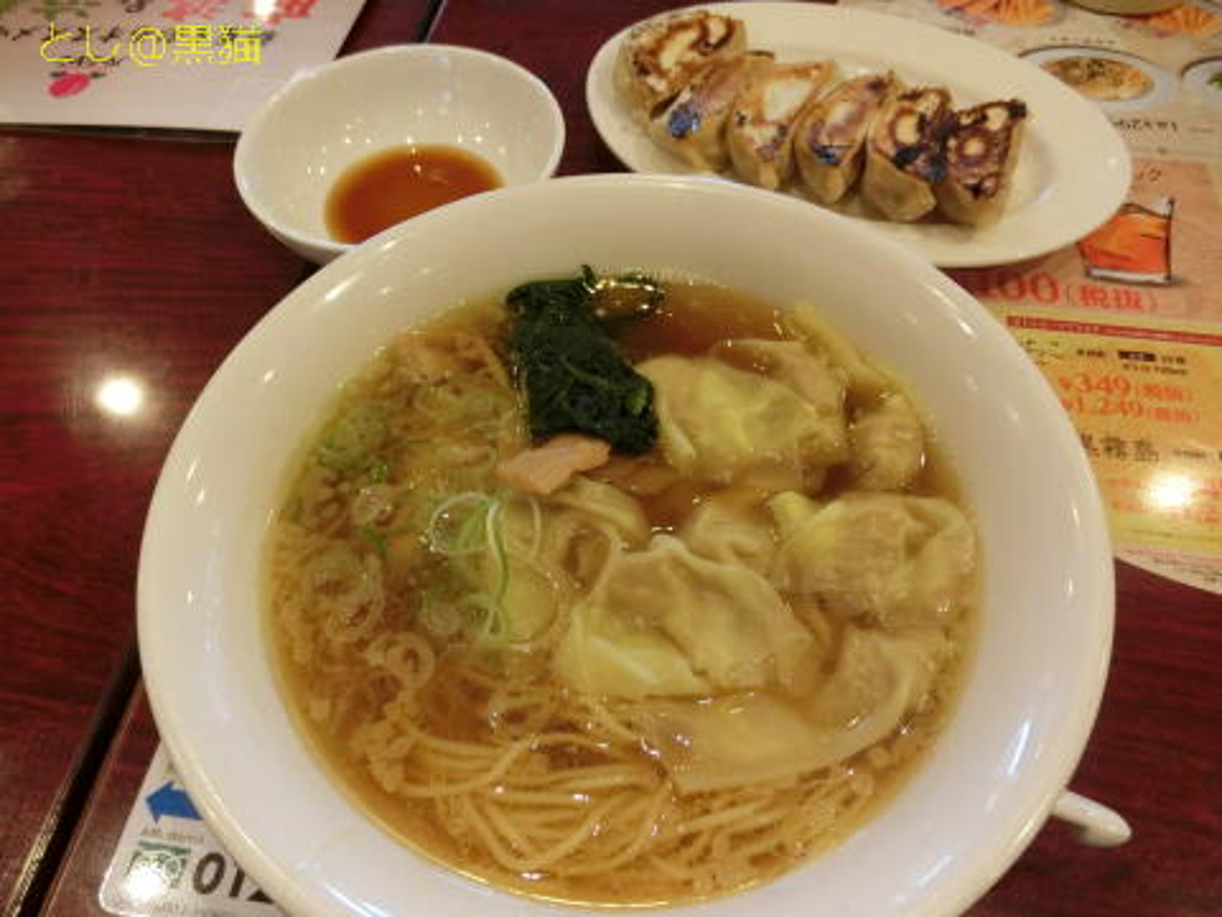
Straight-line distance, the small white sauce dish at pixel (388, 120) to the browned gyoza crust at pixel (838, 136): 145 millimetres.
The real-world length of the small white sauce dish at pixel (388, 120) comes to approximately 102 millimetres.
